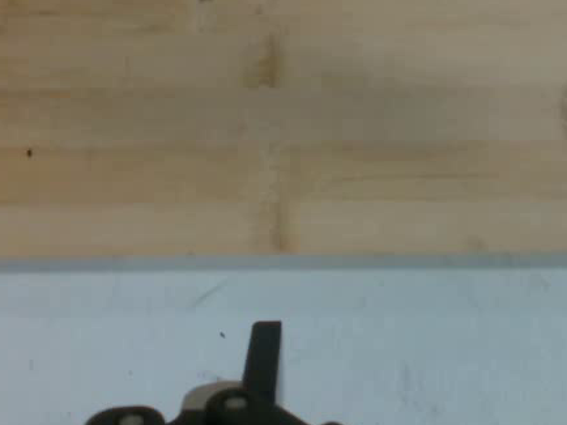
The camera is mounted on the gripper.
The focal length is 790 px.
Query: Camera distance of pixel (384, 344)? Measure in mm. Digits only.
Result: 335
Query: At what distance from the camera does pixel (29, 332) appear? Measure in mm. Digits only.
Result: 343
Query: Camera-to-pixel (430, 123) range? Measure in mm. Digits only.
Result: 305
Query: Find out if pixel (531, 419) is farther than 170 millimeters from the camera
Result: yes
Query: In the actual world, pixel (301, 322) is how far from pixel (430, 123)? Measure in mm. Digits only.
Result: 101
